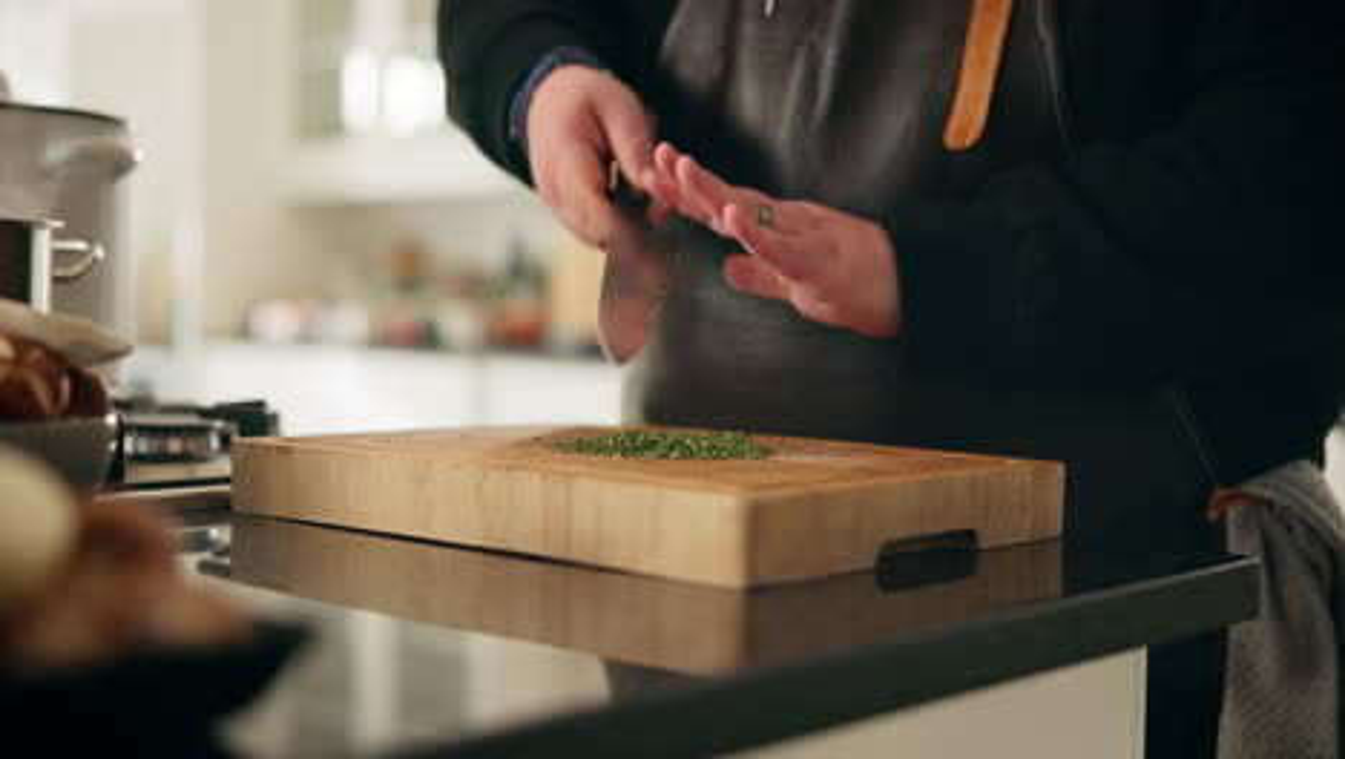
The z-distance from the camera to the pile of minced herbs is 1.12 metres.
In real life, the pile of minced herbs is about 0.11 metres long.
The z-distance from the camera to the knife blade is 1.32 metres.
